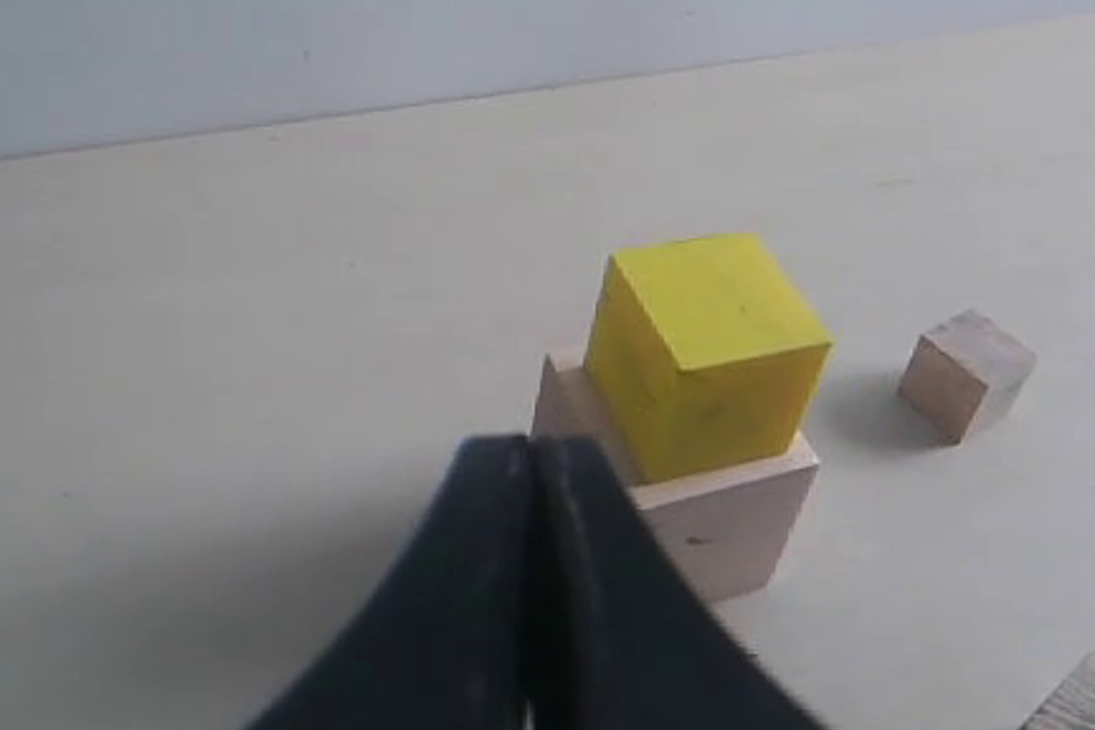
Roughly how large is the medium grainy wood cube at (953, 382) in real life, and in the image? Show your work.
Real span ≈ 5.3 cm
Endpoints: (923, 413), (1004, 332)
Span in pixels = sqrt((1004 - 923)^2 + (413 - 332)^2) = 115 px
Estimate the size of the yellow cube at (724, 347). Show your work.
Real span ≈ 8.9 cm
Endpoints: (591, 377), (821, 326)
Span in pixels = sqrt((821 - 591)^2 + (377 - 326)^2) = 236 px
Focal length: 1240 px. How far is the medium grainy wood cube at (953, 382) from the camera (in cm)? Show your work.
Depth = focal length * real span / span in pixels = 1240 * 5.3 / 115 = 57.1 cm
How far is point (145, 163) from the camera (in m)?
0.68
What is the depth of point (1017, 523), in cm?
55.5
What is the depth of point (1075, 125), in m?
0.82
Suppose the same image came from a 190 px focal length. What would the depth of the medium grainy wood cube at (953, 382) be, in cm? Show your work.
Depth = focal length * real span / span in pixels = 190 * 5.3 / 115 = 8.8 cm
